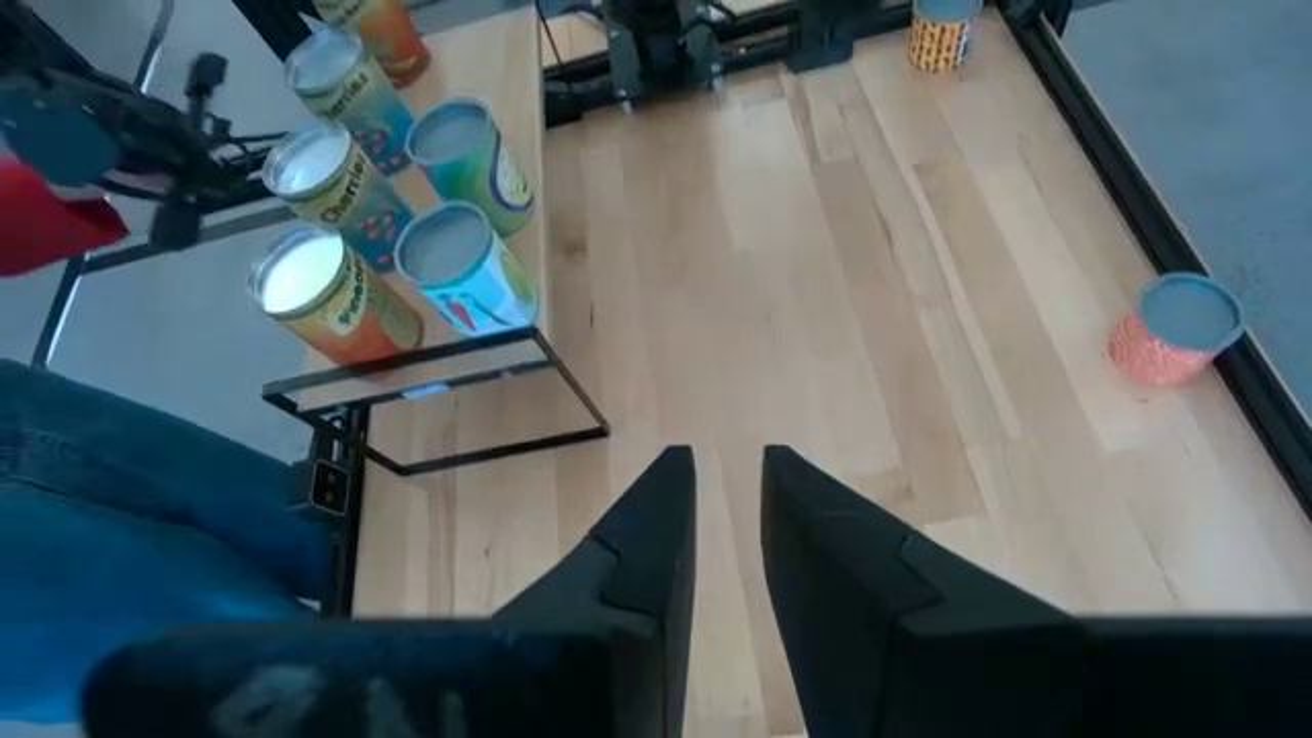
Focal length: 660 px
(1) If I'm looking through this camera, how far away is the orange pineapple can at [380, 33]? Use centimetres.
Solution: Roughly 58.8 cm from the viewpoint.
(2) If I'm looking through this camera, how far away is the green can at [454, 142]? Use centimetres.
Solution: Roughly 46.1 cm from the viewpoint.
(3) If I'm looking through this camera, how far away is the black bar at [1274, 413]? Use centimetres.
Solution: Roughly 46.3 cm from the viewpoint.
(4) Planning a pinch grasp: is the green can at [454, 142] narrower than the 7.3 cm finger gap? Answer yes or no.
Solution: Yes
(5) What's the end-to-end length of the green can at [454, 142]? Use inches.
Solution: 4.0 in end to end.
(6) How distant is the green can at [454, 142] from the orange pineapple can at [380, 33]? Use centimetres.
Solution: 21.7 cm
